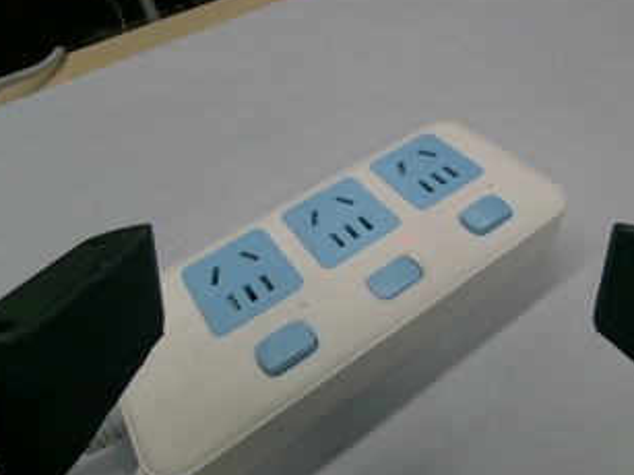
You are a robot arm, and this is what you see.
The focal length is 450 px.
the strip near <352, 286> depth (cm) = 14.8
the spot at <529, 50> depth estimate (cm) = 27.0
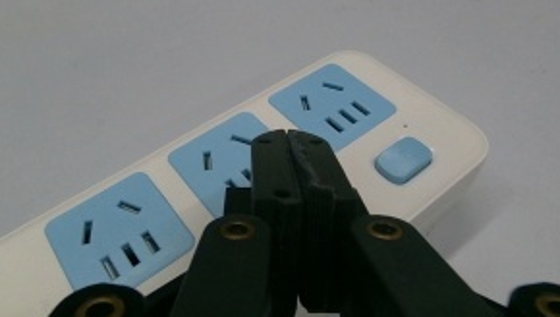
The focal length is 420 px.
the small blue button near <404, 159> depth (cm) = 13.3
the spot at <487, 201> depth estimate (cm) = 16.0
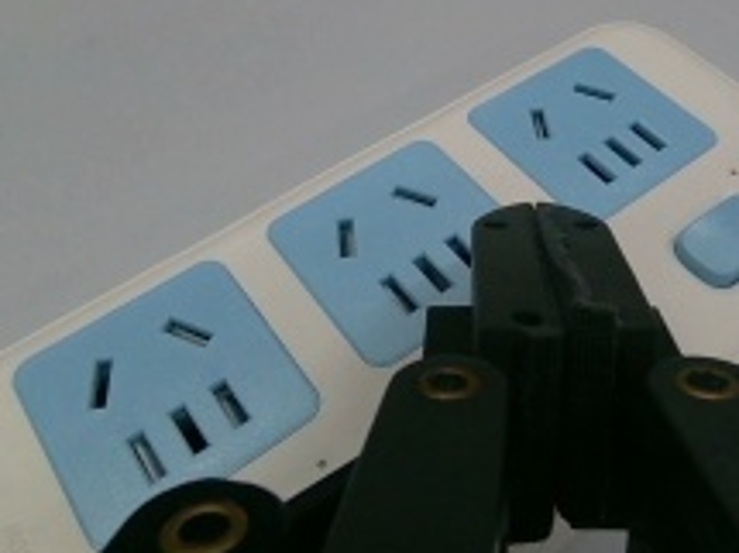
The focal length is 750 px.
the blue button near <730, 235> depth (cm) = 11.2
the spot at <238, 510> depth estimate (cm) = 6.4
